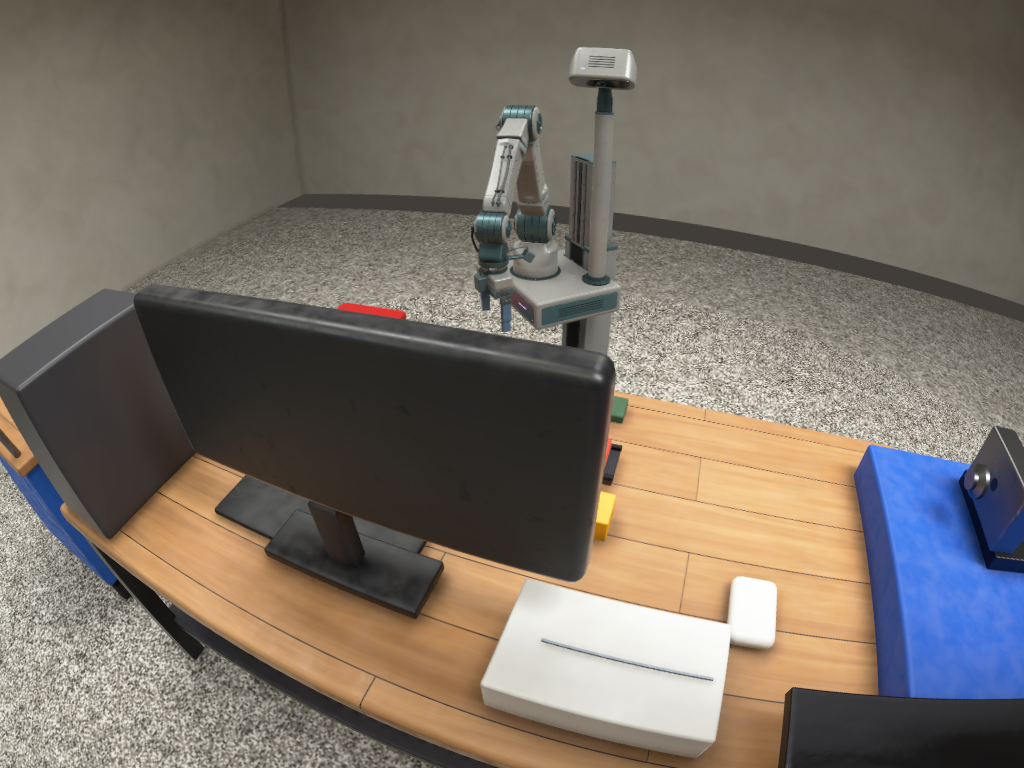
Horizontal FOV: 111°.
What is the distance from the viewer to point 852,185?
4050mm

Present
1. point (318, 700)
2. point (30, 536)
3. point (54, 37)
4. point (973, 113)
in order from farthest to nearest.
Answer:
point (973, 113), point (54, 37), point (30, 536), point (318, 700)

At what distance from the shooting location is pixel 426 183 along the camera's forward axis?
5.644 metres

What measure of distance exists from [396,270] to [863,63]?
455.9 centimetres

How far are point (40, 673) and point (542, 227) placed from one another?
2476 millimetres

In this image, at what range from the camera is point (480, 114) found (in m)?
4.980

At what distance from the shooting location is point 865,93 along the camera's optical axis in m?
3.521

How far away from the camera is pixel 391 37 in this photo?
473.3cm

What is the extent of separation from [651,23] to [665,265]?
235.4 cm

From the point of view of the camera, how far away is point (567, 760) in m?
0.629

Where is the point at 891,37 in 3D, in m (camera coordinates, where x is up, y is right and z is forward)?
(3.098, 3.394, 3.112)

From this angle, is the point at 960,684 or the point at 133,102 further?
the point at 133,102

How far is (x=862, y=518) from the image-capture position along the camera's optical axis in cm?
95.6

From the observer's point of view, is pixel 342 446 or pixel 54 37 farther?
pixel 54 37

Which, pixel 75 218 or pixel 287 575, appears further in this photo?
pixel 75 218

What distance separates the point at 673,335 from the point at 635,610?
8.390ft

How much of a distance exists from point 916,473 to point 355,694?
1.209m

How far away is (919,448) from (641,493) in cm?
217.4

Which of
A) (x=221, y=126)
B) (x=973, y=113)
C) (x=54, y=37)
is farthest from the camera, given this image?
(x=221, y=126)

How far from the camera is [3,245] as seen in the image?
2710mm

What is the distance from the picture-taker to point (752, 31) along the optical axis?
3628mm

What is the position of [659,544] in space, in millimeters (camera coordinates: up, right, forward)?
(-310, 285, 958)

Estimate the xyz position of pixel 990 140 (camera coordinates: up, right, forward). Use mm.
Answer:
(2324, 4566, 3152)
